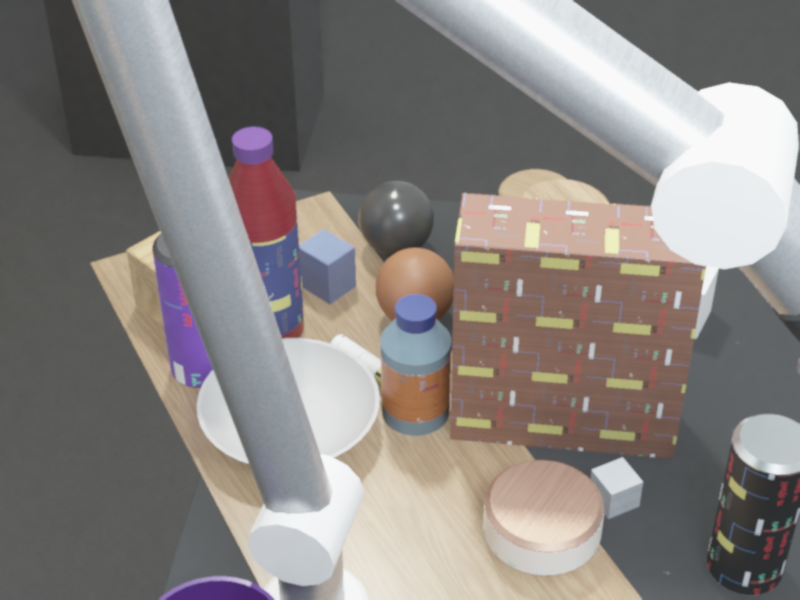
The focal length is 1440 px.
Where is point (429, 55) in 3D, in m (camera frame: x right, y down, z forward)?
(0.059, -0.493, 2.901)

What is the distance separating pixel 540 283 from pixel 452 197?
1556mm

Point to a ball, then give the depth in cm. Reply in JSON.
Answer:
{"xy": [395, 217], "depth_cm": 123.7}

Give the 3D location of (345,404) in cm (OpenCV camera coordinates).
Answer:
(-4.3, 8.2, 113.5)

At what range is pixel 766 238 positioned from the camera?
23.93 inches

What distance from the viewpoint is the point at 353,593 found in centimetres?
96.3

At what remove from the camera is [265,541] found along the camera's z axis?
0.877 metres

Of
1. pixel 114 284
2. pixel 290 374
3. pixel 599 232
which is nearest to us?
pixel 290 374

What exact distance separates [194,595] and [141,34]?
0.381 metres

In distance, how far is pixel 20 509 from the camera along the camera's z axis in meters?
2.011

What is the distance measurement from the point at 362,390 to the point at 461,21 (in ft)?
1.857

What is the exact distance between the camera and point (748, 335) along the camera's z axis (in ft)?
3.951

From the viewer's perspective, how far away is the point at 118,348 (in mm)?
2257

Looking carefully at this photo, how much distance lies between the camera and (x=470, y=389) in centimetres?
107.6

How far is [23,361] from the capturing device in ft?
7.338

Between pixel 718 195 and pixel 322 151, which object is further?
pixel 322 151

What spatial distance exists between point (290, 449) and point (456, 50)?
7.109 feet

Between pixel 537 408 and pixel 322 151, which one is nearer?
pixel 537 408
